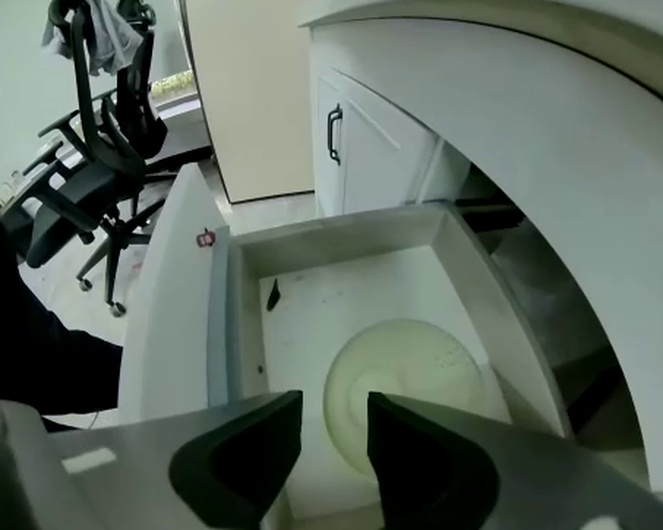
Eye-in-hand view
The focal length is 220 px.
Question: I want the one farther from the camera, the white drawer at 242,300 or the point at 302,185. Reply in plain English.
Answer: Ranking the white drawer at 242,300 and the point at 302,185 by depth, the farther comes out as the point at 302,185.

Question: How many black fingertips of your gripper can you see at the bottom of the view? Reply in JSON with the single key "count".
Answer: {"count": 2}

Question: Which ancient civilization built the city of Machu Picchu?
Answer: The Inca

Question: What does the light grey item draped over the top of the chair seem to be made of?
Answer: It seems to be made of fabric.

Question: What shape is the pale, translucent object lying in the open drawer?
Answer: It is round.

